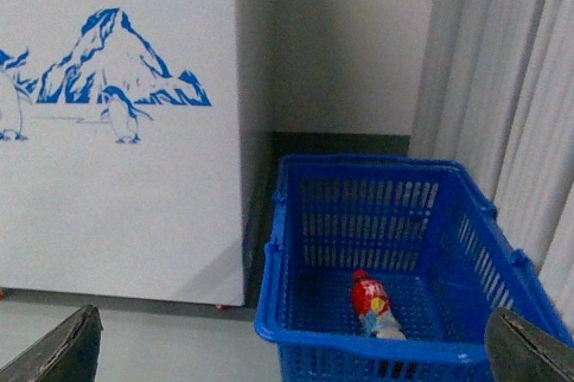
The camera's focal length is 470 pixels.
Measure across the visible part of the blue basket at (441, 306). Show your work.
Physical size ≈ 33.5 cm
Endpoints: (261, 288), (559, 318)
Apparent size = √((559 - 261)² + (318 - 288)²) = 300 px
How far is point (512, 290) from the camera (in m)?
0.585
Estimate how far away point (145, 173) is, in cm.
70.3
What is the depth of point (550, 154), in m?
0.542
